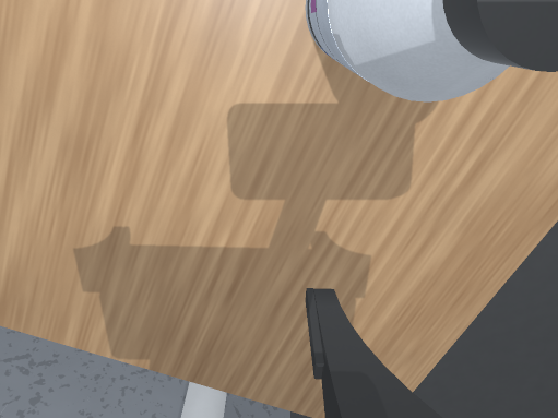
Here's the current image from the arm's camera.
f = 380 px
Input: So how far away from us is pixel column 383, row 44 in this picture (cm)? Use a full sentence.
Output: Relative to the camera, pixel column 383, row 44 sits at a depth of 9.2 centimeters.
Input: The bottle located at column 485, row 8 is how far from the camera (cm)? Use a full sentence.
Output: The distance from the camera to the bottle located at column 485, row 8 is 5.7 centimeters.
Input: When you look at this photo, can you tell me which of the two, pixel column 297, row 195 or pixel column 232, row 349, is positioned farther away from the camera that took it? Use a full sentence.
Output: Comparing how far pixel column 297, row 195 and pixel column 232, row 349 are from the camera, the farther is pixel column 232, row 349.
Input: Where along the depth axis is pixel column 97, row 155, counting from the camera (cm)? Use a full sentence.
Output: Looking through the camera, pixel column 97, row 155 is about 23.7 centimeters away.
